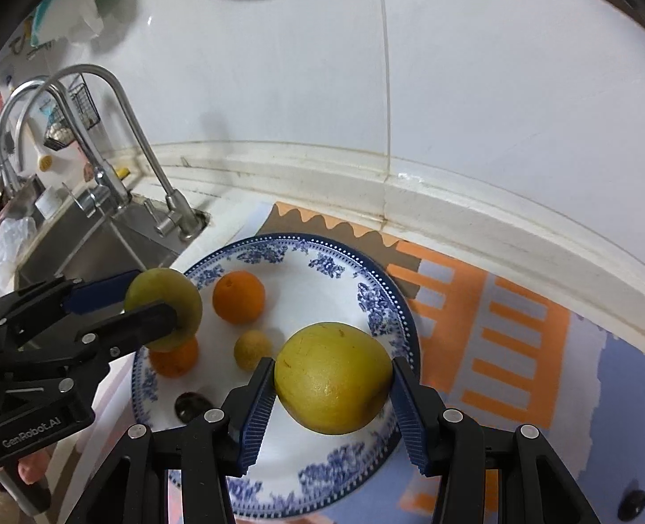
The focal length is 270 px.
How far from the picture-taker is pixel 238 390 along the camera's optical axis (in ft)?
0.282

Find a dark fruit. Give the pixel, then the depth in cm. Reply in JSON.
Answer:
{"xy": [192, 406], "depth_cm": 14.0}

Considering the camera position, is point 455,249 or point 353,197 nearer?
point 455,249

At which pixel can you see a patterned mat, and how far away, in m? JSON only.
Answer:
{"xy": [529, 339], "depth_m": 0.154}

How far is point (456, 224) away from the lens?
0.210 metres

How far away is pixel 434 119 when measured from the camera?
17.0cm

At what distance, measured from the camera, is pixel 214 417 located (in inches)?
2.72

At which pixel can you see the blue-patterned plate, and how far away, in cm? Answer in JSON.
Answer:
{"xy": [375, 290], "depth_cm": 18.9}

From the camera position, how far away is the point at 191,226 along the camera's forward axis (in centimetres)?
30.6

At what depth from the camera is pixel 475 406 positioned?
0.443ft

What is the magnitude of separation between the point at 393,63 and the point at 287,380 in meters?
0.205

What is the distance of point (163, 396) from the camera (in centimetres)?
16.0

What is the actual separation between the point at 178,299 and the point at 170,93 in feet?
1.045

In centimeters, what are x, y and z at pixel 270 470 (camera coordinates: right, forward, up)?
(-3.2, 12.4, -12.0)

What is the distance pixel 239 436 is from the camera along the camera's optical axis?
64 mm

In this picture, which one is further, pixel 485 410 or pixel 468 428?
pixel 485 410

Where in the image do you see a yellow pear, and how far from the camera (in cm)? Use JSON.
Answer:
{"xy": [334, 377], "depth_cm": 8.6}

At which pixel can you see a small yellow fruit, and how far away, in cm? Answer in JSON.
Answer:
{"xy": [252, 349], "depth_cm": 16.3}

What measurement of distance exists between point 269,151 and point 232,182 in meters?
0.080

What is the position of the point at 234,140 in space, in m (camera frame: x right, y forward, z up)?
(-0.105, 0.296, 0.148)

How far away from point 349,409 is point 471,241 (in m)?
0.187

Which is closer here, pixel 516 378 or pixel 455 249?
pixel 516 378
